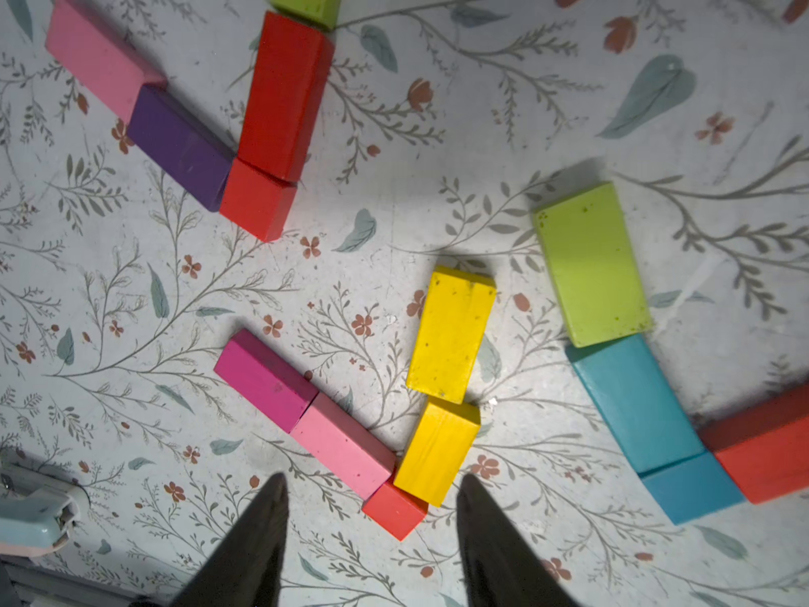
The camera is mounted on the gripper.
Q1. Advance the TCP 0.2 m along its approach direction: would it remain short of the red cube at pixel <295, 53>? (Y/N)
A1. N

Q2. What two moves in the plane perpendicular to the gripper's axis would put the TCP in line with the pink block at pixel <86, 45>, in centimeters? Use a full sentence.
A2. In the end effector's frame, pointing the fingers straight at the pink block at pixel <86, 45> calls for a shift of 14.9 cm left and 11.7 cm up.

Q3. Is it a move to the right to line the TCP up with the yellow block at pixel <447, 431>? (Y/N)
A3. Y

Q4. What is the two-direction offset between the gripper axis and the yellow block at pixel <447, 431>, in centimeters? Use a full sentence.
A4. In the end effector's frame, pointing the fingers straight at the yellow block at pixel <447, 431> calls for a shift of 3.6 cm right and 5.1 cm down.

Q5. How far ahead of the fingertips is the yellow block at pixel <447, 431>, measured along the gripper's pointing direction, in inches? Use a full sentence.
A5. The forward offset of the yellow block at pixel <447, 431> from the gripper's fingertips along the gripper's axis is 2.7 in.

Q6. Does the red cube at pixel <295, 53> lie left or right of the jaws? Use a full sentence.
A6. From the hand's current position, the red cube at pixel <295, 53> is to the left.

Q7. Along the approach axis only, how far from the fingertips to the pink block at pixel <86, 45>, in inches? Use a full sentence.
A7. Along where the gripper points, the separation between its tips and the pink block at pixel <86, 45> is 5.7 in.

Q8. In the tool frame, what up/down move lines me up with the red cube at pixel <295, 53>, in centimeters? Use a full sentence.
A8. In the tool frame, the vertical correction needed to align with the red cube at pixel <295, 53> is 11.0 cm up.

